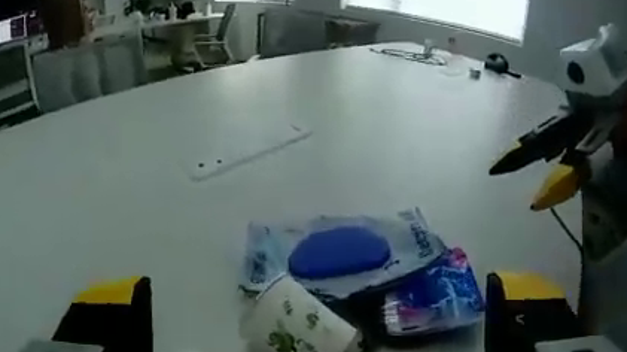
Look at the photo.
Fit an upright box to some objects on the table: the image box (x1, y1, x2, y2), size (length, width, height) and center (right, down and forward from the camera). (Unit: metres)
1. blue wet wipes pack: [383, 248, 484, 336]; [0.104, 0.101, 0.061]; [0.121, 0.120, 0.295] m

